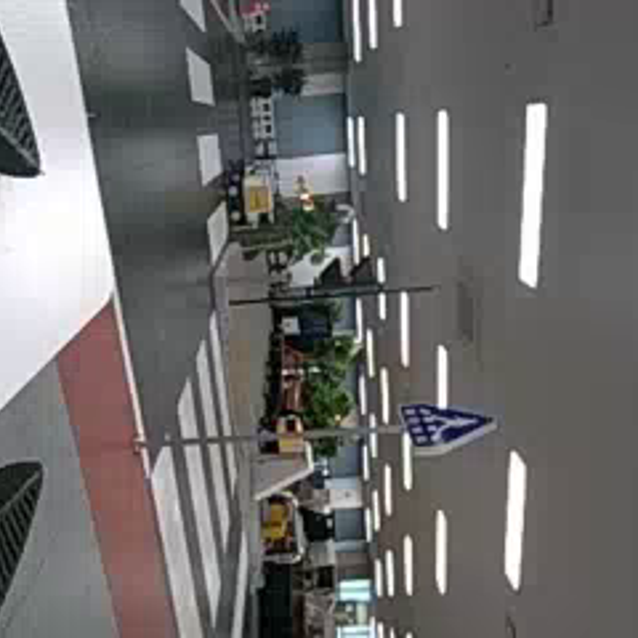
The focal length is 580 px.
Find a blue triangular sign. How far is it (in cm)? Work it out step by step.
Pixel: (442, 429)
Opposite edges: (408, 429), (493, 429)
Size in pixels = 493 - 408 = 85 px
Physical size ≈ 45.1 cm
Depth = focal length * physical size / size in pixels = 580 * 45.1 / 85 = 307.7 cm
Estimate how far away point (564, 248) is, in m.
3.638
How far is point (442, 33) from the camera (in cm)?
600.6
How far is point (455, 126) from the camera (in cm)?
580.3
